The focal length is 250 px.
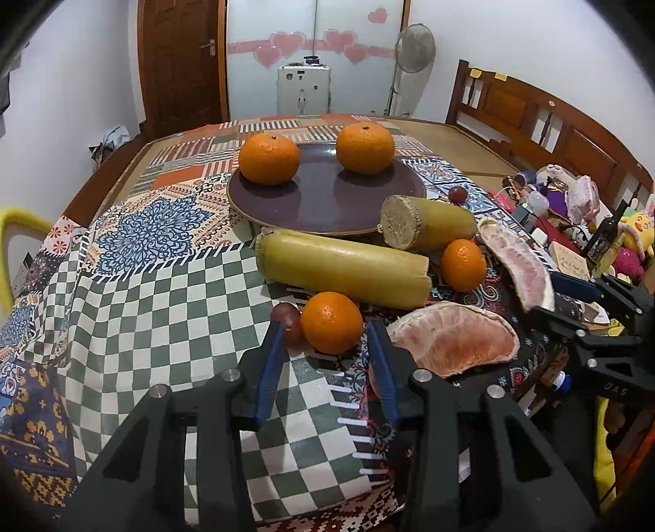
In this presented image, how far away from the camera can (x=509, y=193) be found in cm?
73.9

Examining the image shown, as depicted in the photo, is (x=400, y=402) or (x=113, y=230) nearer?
(x=400, y=402)

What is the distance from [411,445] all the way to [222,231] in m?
0.213

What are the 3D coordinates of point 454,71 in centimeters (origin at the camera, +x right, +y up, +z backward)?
(87.7, 134.0, -119.9)

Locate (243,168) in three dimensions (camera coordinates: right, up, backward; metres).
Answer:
(-0.082, 0.092, -0.222)

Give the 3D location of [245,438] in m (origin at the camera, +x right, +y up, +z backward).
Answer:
(-0.041, -0.086, -0.098)

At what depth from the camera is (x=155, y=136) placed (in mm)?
1959

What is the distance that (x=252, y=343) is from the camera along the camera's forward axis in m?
0.137

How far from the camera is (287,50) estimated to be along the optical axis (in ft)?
4.628

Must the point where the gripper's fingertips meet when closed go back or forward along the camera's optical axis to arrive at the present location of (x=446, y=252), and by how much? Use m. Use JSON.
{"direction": "forward", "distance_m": 0.027}

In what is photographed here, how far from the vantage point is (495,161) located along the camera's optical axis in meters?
1.011

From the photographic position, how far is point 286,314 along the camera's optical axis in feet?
0.435

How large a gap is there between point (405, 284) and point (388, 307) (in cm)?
2.0

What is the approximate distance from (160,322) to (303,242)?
112 millimetres

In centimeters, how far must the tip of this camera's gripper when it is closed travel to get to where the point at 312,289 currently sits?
3.1

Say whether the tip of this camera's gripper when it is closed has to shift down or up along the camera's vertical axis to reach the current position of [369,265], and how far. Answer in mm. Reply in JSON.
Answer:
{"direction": "up", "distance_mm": 34}

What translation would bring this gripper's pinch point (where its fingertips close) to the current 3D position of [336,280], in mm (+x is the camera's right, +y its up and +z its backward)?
(5, 26, -12)

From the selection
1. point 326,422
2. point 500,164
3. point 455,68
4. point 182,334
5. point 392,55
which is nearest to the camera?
point 326,422

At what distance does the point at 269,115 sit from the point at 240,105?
26.7cm

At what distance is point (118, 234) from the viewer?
202 mm

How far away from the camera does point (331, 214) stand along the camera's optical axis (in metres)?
0.213

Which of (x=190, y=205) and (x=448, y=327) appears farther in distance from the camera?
(x=190, y=205)

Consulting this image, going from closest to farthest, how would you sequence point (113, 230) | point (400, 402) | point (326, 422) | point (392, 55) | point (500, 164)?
point (400, 402)
point (326, 422)
point (113, 230)
point (500, 164)
point (392, 55)

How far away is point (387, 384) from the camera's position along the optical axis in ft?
0.253

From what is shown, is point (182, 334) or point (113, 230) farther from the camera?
point (113, 230)

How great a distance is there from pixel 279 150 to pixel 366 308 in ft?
0.535

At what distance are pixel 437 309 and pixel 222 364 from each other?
12.3 centimetres
